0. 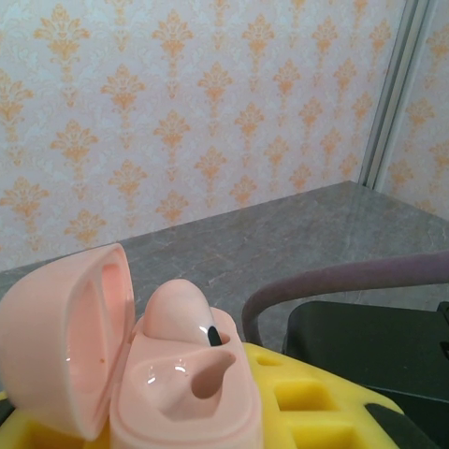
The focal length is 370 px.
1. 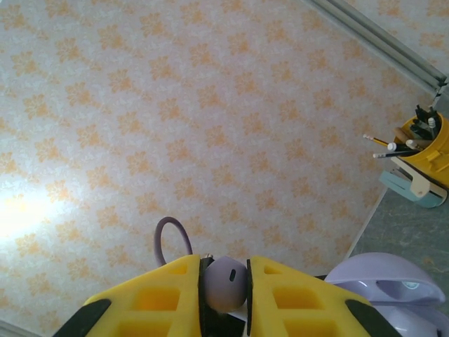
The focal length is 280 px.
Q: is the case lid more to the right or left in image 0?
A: Left.
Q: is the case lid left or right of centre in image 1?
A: Right.
